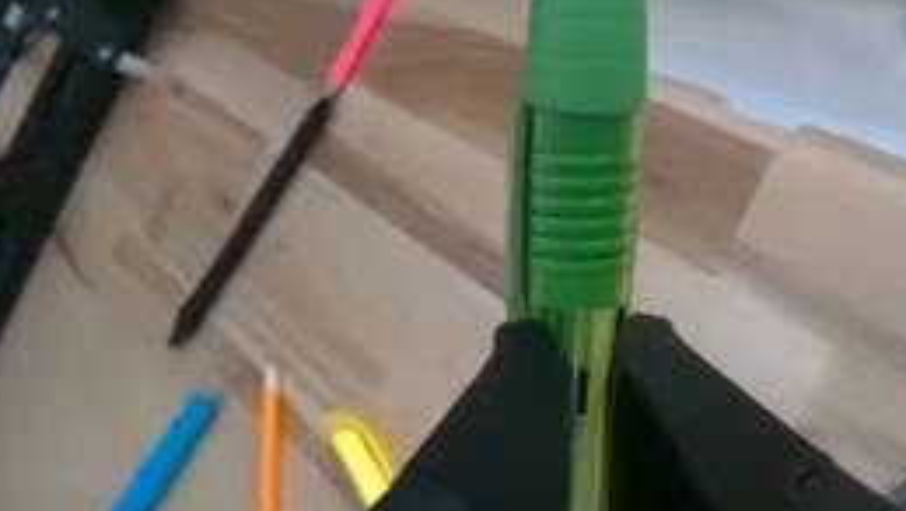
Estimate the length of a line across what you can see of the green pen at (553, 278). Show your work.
Physical span ≈ 1.1 cm
Edge pixels: (508, 276), (630, 284)
Span in the image = √((630 − 508)² + (284 − 276)²) = 122 px
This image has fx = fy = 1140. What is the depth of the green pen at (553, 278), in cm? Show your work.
Depth = focal length × physical span / span in the image = 1140 × 1.1 / 122 = 10.3 cm
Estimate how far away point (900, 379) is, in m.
0.30
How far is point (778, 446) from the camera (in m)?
0.07
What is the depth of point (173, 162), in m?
0.62
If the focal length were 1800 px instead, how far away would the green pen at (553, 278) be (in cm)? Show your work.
Depth = focal length × physical span / span in the image = 1800 × 1.1 / 122 = 16.2 cm
